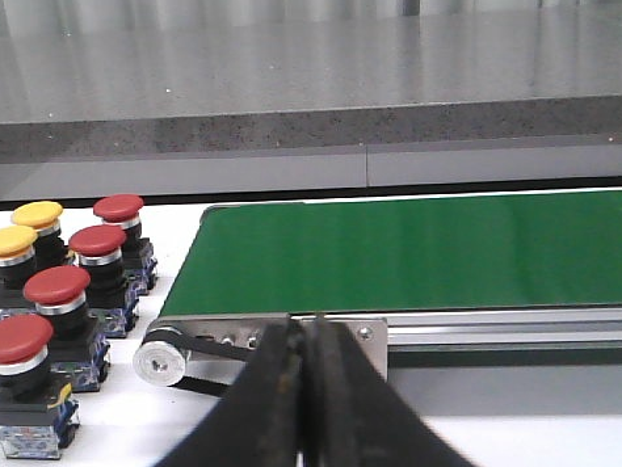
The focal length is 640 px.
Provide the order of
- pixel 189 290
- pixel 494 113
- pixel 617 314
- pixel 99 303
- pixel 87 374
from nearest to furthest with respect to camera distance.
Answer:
pixel 617 314
pixel 189 290
pixel 87 374
pixel 99 303
pixel 494 113

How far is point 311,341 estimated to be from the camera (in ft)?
0.37

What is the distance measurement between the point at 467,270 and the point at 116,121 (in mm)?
410

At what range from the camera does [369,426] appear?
0.08 meters

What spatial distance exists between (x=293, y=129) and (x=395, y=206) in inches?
7.90

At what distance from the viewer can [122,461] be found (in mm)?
358

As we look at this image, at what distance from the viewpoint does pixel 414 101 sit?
2.068ft

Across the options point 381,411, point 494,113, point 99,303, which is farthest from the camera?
point 494,113

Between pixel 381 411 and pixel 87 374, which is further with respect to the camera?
pixel 87 374

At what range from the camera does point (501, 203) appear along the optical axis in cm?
46.7

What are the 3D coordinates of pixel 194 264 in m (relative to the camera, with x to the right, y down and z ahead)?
(-0.075, 0.020, 0.413)

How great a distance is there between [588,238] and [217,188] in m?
0.39

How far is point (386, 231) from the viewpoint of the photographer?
0.44m

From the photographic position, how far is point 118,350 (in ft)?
1.48

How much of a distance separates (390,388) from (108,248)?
0.37 metres

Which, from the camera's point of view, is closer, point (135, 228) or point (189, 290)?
point (189, 290)

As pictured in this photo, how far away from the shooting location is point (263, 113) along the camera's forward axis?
0.63m

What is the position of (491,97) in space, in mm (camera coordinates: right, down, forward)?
(175, -132, 625)

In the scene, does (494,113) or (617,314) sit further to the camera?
(494,113)

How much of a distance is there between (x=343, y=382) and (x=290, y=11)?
119.3 centimetres

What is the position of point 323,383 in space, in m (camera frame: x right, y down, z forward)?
(0.002, 0.023, 0.098)

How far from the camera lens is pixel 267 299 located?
14.50 inches

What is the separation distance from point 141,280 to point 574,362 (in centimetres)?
31.9
